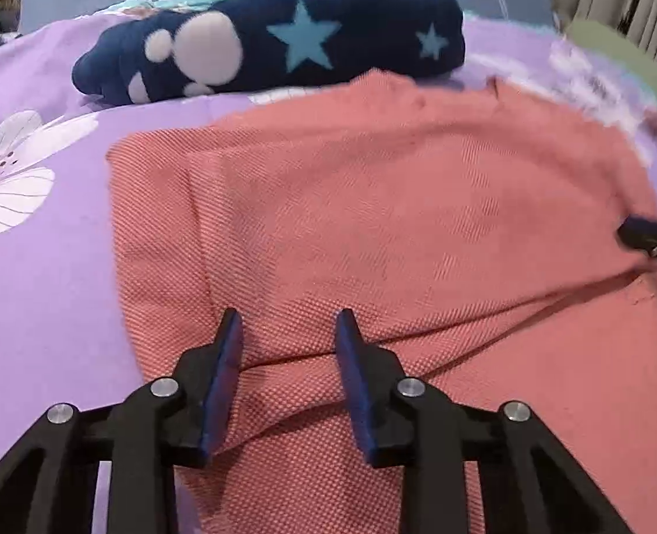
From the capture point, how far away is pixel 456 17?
213 millimetres

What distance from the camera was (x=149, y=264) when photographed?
4.61 inches

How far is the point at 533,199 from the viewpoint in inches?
6.98

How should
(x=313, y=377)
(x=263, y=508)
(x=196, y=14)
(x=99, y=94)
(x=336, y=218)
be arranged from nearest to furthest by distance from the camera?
(x=263, y=508) < (x=313, y=377) < (x=336, y=218) < (x=196, y=14) < (x=99, y=94)

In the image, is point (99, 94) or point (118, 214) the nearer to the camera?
point (118, 214)

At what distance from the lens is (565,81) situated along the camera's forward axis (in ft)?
1.461

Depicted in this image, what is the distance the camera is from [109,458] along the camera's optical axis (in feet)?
0.207

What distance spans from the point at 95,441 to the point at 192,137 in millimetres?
143

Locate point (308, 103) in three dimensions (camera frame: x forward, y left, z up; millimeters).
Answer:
(199, 11, 97)

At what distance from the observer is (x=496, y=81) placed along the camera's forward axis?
9.72 inches

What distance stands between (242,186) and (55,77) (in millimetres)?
336

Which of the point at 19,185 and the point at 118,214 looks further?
the point at 19,185

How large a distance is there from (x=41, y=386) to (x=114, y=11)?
556 mm

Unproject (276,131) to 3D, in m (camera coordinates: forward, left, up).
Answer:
(0.176, 0.026, 0.070)

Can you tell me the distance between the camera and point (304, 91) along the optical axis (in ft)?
0.795

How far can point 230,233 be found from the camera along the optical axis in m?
0.133

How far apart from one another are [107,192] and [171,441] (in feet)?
0.475

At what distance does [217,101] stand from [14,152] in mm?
179

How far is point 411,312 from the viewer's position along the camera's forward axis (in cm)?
12.7

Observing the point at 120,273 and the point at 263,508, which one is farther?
the point at 120,273

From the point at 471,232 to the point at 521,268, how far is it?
2.9 centimetres

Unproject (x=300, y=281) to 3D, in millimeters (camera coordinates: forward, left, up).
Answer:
(127, 10, -5)

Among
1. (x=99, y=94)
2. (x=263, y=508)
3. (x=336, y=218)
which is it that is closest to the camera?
(x=263, y=508)
